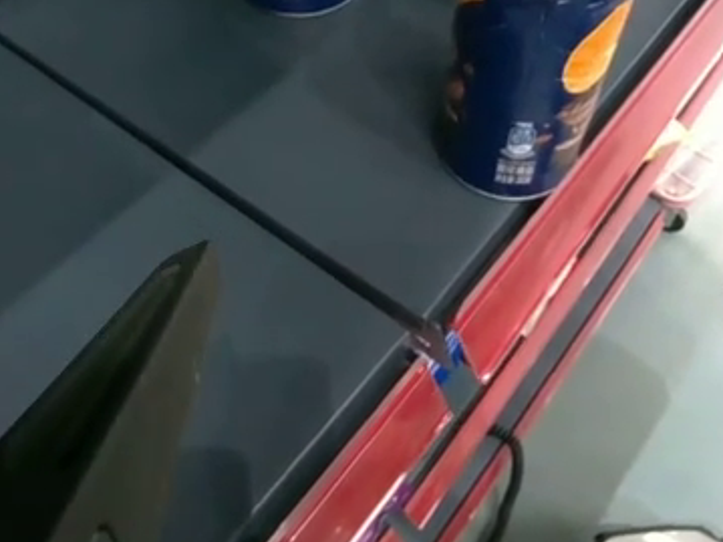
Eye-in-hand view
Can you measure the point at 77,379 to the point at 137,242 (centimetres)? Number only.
21.3
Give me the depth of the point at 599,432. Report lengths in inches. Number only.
46.9
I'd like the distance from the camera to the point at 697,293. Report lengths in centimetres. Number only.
134.4
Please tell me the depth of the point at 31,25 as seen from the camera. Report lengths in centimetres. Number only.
36.5
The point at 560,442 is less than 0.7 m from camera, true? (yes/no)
no
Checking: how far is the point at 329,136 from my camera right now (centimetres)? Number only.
32.4
